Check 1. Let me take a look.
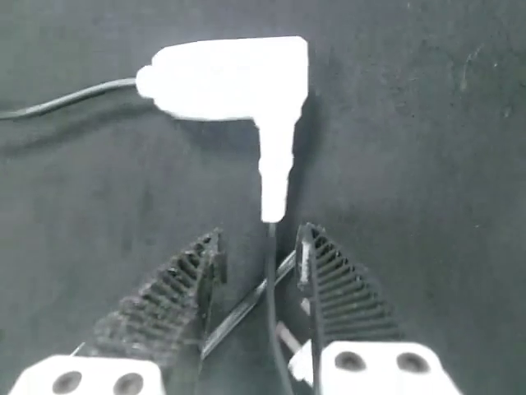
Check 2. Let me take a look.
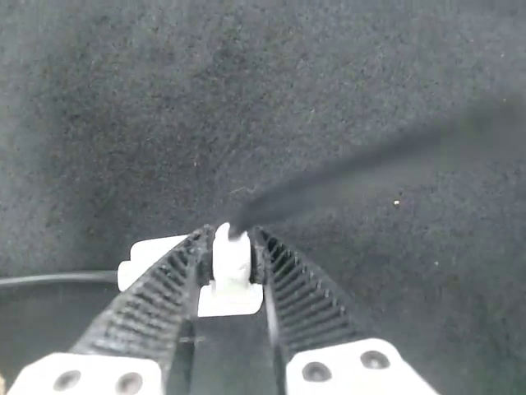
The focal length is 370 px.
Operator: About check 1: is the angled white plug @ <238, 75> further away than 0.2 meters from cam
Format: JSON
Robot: {"estimate": false}
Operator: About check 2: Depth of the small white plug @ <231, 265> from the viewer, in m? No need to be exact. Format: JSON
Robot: {"estimate_m": 0.12}
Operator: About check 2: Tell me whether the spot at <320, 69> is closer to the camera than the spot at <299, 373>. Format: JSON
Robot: {"estimate": false}
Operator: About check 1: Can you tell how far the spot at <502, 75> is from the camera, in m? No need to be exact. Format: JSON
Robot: {"estimate_m": 0.15}
